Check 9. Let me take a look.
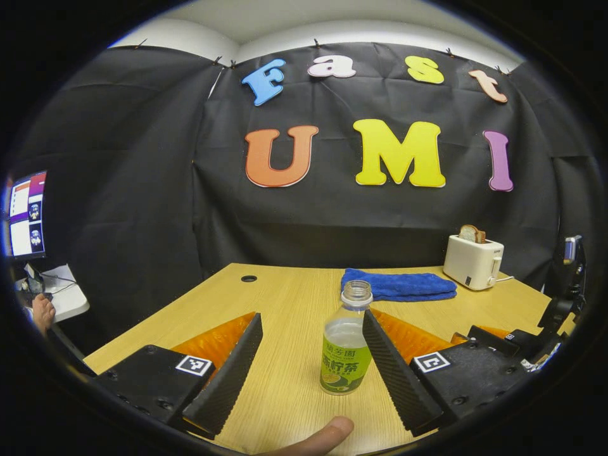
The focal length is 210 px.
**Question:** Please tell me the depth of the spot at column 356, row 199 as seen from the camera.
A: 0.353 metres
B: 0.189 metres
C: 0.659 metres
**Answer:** C

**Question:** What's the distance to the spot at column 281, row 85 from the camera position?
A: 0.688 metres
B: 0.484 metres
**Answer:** A

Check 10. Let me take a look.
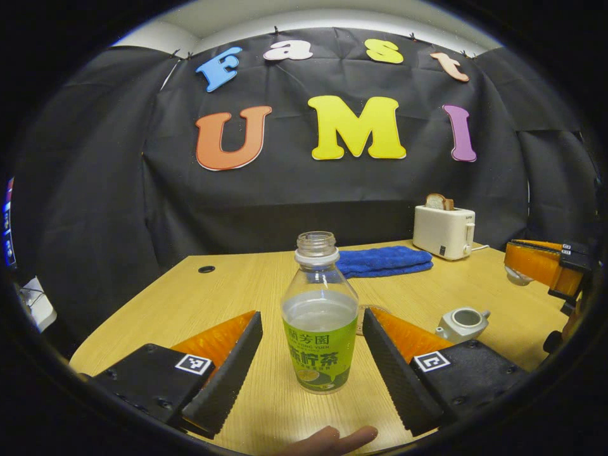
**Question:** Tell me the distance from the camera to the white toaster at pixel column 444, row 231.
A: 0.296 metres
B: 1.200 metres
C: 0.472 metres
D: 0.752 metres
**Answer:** C

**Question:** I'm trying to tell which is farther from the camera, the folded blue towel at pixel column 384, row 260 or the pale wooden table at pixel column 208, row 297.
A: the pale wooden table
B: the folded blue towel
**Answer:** B

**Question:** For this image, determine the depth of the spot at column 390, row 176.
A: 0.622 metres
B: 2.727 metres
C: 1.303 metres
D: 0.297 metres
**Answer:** A

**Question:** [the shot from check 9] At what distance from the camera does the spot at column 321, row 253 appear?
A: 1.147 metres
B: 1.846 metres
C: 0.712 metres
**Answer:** C

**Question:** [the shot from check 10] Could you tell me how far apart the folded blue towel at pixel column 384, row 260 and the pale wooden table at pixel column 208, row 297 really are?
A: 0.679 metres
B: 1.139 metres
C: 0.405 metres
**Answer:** C

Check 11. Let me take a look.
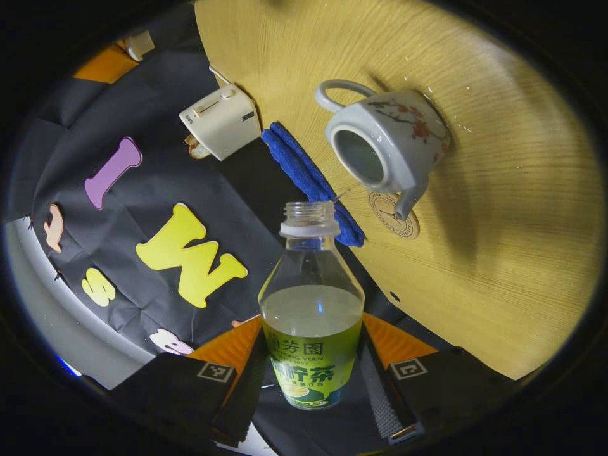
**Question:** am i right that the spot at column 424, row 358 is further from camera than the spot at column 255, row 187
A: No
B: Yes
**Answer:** A

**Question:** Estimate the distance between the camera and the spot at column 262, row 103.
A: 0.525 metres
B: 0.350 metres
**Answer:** B

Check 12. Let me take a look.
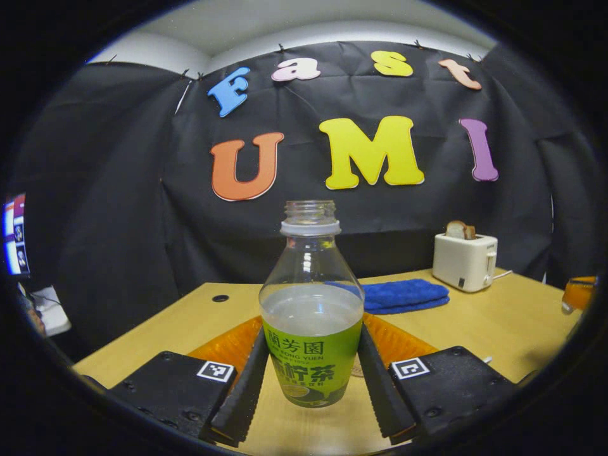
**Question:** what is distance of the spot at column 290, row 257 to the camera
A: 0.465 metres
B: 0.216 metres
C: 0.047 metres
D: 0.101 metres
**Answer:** D

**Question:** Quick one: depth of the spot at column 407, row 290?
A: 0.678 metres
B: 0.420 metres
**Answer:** B

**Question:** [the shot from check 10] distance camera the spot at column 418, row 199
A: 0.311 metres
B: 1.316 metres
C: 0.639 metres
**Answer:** C

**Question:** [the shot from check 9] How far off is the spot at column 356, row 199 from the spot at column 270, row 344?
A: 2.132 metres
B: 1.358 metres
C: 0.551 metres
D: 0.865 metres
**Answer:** C

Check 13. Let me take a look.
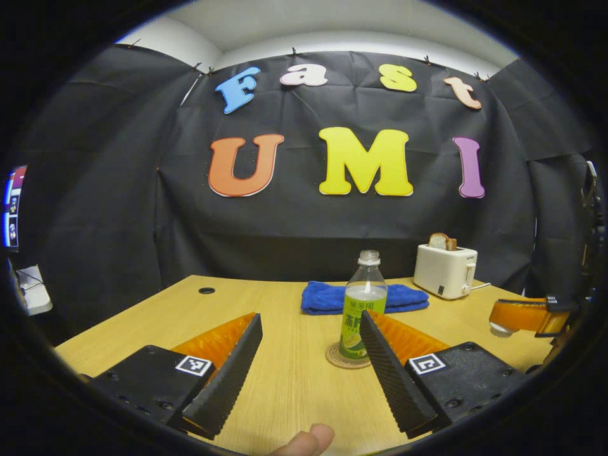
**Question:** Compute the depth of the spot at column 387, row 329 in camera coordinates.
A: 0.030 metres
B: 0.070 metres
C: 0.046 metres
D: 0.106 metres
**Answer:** D

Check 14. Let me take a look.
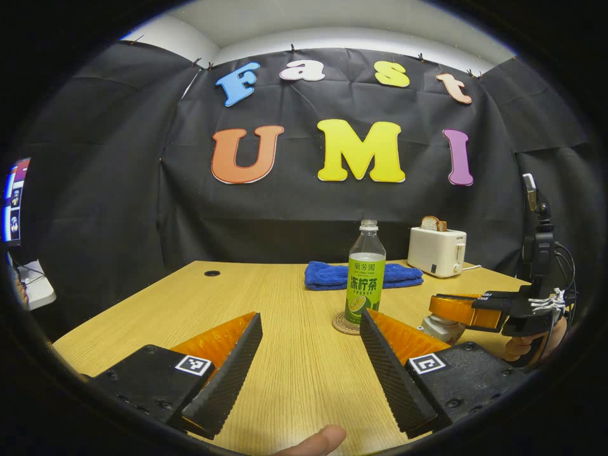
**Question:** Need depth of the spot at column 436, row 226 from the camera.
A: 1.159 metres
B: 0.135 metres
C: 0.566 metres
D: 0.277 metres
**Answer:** C

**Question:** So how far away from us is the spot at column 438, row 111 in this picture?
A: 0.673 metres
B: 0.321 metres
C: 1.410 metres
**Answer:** A

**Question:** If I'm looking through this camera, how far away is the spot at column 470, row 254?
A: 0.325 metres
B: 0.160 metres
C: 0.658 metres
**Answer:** C

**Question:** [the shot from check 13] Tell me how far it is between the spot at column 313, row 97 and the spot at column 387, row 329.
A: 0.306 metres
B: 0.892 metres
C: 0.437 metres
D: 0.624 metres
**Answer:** B

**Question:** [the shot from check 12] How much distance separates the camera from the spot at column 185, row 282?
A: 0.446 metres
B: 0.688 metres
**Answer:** B

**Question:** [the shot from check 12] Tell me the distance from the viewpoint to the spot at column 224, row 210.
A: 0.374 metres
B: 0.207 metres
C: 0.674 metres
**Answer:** C

